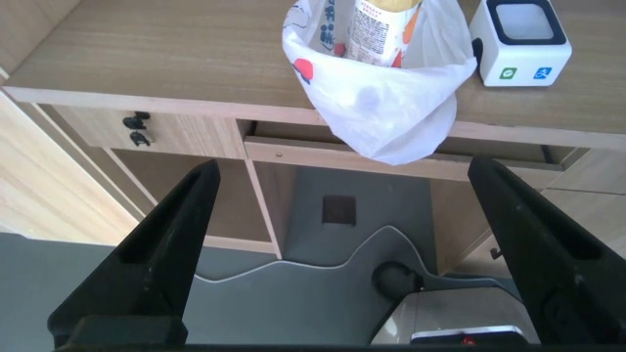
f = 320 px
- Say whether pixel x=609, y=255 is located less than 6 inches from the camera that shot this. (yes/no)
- Yes.
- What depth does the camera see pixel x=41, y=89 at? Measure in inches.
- 17.4 inches.
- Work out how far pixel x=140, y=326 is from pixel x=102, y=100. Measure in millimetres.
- 478 millimetres.
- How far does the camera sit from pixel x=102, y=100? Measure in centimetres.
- 44.3 centimetres.
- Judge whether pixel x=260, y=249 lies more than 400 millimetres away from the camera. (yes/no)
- Yes.
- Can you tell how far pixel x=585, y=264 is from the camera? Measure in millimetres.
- 79 millimetres.
